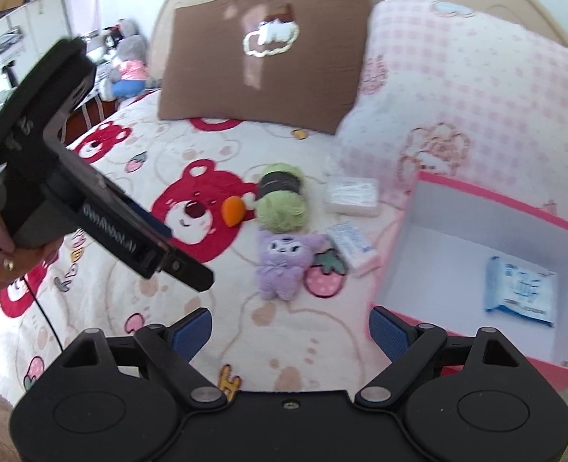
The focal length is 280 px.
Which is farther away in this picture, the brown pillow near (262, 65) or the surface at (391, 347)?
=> brown pillow near (262, 65)
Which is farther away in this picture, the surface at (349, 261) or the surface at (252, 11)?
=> surface at (252, 11)
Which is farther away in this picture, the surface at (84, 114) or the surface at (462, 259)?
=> surface at (84, 114)
